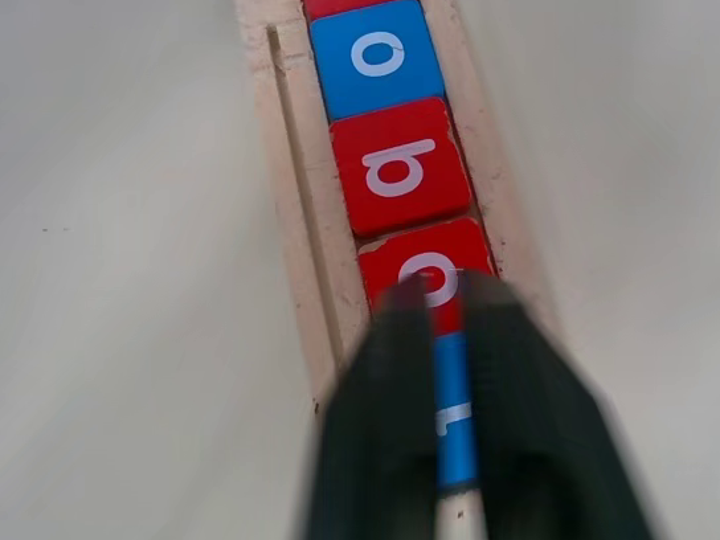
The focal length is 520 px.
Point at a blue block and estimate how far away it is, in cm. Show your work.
Pixel: (375, 53)
Endpoints: (318, 70), (431, 45)
Span in the image = sqrt((431 - 318)^2 + (70 - 45)^2) = 116 px
True span ≈ 3.0 cm
Distance = focal length * true span / span in the image = 520 * 3.0 / 116 = 13.4 cm
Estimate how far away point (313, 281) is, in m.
0.124
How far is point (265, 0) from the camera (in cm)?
14.5
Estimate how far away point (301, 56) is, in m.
0.136
